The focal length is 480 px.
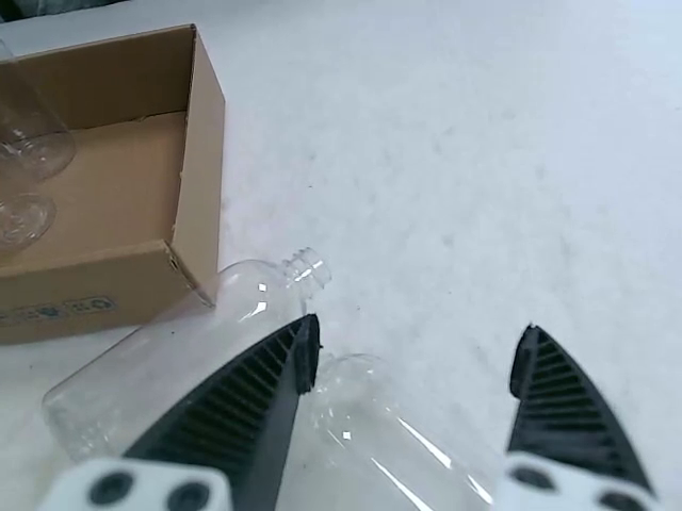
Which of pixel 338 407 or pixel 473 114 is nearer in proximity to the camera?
pixel 338 407

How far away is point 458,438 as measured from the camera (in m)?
0.182

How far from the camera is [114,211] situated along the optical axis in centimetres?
26.4

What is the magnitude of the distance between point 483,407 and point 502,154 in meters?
0.132

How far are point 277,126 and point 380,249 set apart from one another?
10.8 cm

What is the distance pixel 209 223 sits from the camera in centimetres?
23.1

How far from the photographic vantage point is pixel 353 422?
18.9cm

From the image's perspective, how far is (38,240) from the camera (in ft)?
0.857

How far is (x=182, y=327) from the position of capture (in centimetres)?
22.0

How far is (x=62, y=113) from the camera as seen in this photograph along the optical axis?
0.291 metres

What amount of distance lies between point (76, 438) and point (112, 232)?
105mm

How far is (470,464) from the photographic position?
0.580ft

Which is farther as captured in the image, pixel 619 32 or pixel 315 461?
pixel 619 32

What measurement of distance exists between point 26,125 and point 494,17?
0.953 feet

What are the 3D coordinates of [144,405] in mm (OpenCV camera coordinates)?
(-80, 64, 204)

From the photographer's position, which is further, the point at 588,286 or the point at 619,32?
the point at 619,32

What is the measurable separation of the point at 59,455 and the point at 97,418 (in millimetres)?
20

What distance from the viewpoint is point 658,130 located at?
0.817 feet

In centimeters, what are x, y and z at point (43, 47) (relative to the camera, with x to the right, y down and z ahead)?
(-22.8, -16.0, 37.8)

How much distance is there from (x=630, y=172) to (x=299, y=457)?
0.203 m

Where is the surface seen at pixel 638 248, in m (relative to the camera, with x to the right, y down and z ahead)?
(0.134, -0.002, 0.215)
